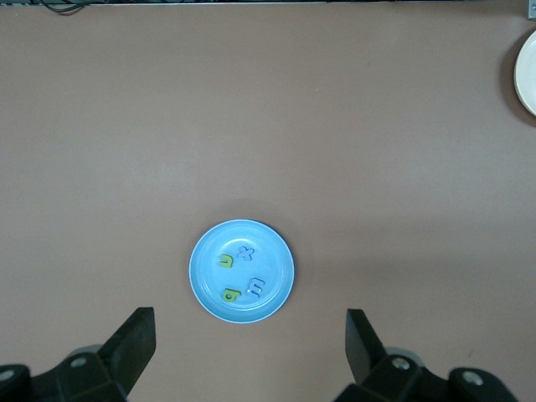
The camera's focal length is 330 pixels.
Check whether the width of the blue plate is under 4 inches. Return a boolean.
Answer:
false
